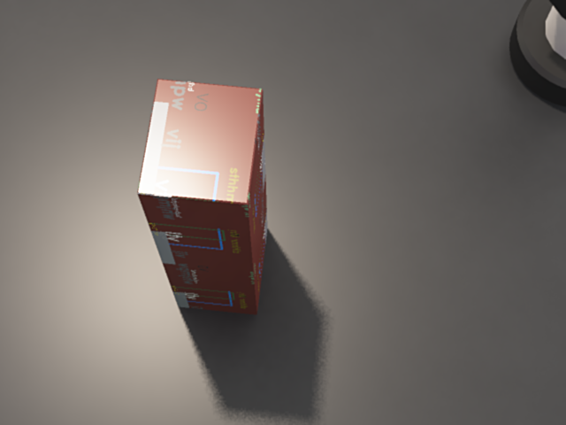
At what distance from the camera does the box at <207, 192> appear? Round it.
52 centimetres.

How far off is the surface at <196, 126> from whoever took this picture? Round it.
54 centimetres.

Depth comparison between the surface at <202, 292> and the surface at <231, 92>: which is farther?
The surface at <202, 292>.

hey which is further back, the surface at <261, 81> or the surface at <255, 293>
The surface at <261, 81>.

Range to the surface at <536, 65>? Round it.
77 centimetres.

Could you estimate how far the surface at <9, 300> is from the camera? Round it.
73 centimetres.

